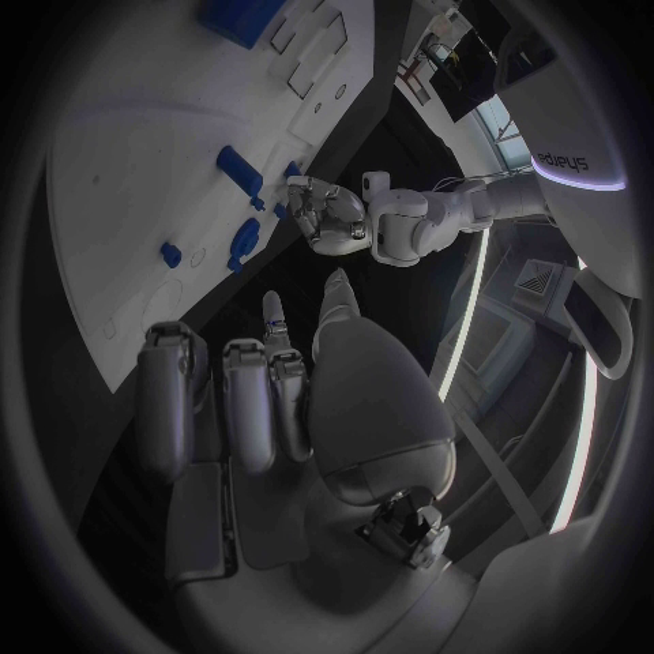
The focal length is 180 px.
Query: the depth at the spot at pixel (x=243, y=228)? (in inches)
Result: Approximately 9.6 in.
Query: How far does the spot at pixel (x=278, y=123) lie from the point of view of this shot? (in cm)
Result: The spot at pixel (x=278, y=123) sits about 15.0 cm away.
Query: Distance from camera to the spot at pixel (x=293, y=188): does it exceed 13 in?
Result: Nope
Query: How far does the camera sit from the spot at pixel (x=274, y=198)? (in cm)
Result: It's about 28.5 cm away.
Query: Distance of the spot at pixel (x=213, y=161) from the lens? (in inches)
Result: 3.9 in, roughly.
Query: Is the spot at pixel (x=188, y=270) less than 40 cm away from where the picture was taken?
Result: Yep
